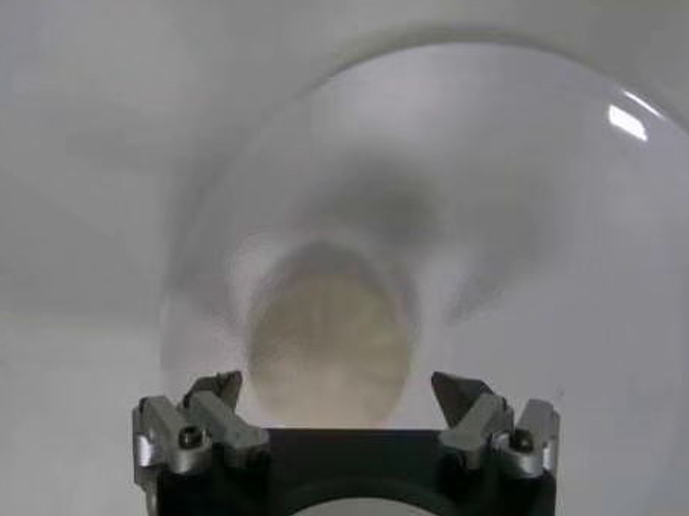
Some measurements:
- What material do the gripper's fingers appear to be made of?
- Grey metal, by appearance.
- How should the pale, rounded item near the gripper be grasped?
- It should be grasped gently from both sides with light pressure, as it may be soft or delicate.
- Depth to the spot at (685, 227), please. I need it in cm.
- 27.2 cm.
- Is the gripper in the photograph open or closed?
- The gripper is open, with its two fingers spread well apart.
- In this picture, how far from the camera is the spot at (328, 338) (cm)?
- 23.9 cm or so.
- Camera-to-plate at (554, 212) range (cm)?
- Approximately 27.3 cm.
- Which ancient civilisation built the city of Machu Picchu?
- Machu Picchu was built by the Inca civilisation in the fifteenth century.
